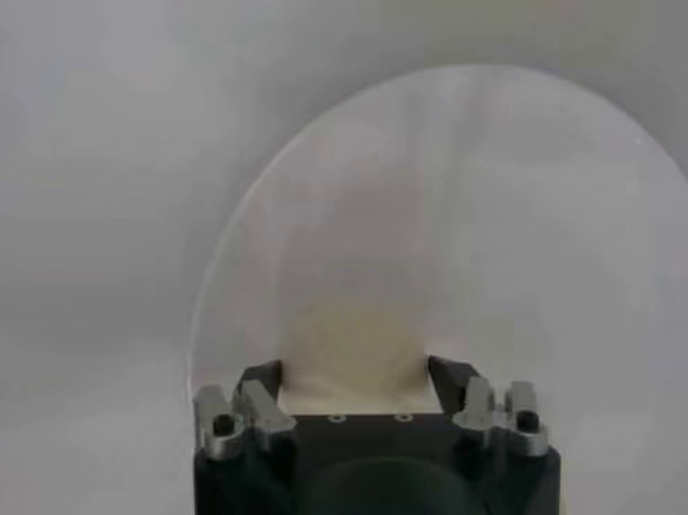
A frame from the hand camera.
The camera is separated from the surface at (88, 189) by 22.0 centimeters.
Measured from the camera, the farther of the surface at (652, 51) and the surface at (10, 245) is the surface at (652, 51).
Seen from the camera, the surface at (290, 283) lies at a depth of 23.0 centimeters.
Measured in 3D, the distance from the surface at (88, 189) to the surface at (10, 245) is 4.4 centimeters.
